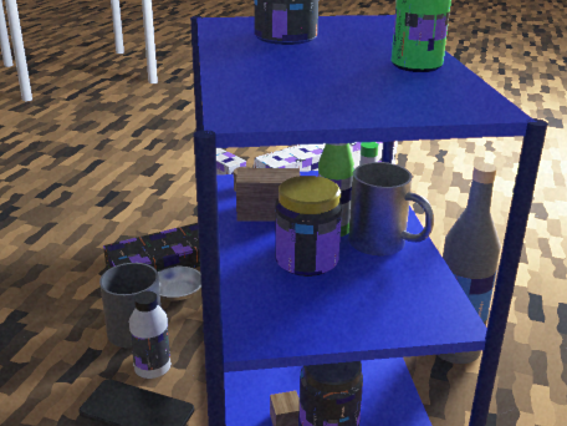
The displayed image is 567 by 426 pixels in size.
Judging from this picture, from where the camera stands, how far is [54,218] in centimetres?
133.3

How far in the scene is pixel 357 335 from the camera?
0.656 metres

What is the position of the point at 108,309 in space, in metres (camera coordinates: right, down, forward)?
(-0.255, 0.140, 0.975)

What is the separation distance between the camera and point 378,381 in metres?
0.925

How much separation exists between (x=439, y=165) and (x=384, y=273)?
0.887 meters

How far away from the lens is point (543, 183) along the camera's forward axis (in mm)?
1499

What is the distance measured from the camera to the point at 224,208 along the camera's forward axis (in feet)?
2.883

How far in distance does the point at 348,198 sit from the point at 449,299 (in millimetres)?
173

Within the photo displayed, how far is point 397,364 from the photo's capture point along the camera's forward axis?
3.136 feet

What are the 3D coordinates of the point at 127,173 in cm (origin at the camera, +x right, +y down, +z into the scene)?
(-35.7, -9.0, 151.5)

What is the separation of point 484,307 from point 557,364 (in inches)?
6.18

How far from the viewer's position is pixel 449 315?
0.685m

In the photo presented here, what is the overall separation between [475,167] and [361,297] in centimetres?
26.9

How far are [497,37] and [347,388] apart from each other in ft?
7.500

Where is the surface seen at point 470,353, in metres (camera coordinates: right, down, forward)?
(0.273, 0.204, 0.968)

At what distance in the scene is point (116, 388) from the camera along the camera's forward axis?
0.916m

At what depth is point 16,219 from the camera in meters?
1.327
